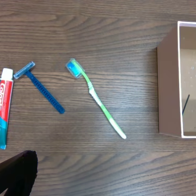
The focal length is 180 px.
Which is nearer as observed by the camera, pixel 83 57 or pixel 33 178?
pixel 33 178

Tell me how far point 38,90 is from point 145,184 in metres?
0.277

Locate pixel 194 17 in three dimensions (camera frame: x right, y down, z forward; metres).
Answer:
(0.220, -0.186, 0.380)

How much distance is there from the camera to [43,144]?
34.6 cm

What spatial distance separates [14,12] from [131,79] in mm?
273

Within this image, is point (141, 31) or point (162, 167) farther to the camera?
point (141, 31)

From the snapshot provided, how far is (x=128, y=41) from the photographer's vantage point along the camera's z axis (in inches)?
14.66

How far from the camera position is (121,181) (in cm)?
33.6

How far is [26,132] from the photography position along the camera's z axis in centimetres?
34.9

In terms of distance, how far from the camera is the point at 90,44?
0.371 metres

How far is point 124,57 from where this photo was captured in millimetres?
368

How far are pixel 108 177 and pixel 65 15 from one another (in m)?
0.339

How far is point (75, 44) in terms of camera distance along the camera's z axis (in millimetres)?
371

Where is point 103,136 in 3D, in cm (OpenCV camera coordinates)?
(1.1, 7.5, 34.7)

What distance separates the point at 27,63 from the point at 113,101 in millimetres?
182

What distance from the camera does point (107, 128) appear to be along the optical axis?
349 mm

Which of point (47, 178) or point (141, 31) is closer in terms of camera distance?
point (47, 178)
